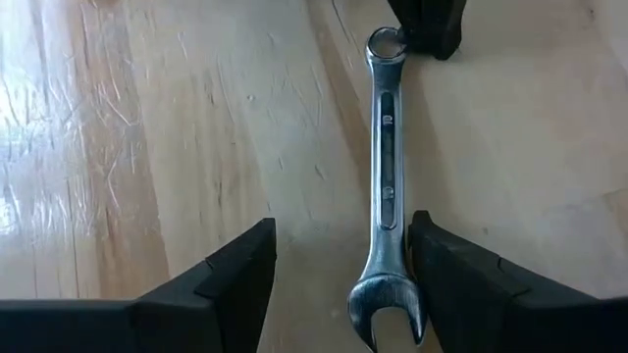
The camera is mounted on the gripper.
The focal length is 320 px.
Prompt: TCP to the wrench near (385, 186), side/vertical/depth components in centimetres?
Response: 1.1 cm to the right; 1.9 cm up; 0.4 cm back

